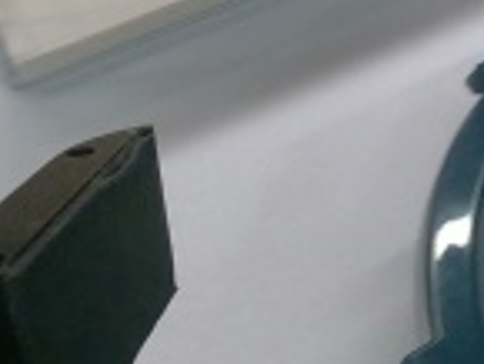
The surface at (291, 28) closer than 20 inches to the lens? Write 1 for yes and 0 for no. 1
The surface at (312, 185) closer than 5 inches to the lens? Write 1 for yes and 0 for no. 0
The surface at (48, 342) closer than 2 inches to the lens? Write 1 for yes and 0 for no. 0
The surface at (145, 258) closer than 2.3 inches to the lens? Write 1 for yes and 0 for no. 0
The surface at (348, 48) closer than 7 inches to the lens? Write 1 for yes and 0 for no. 0
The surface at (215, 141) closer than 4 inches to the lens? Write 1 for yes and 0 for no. 0
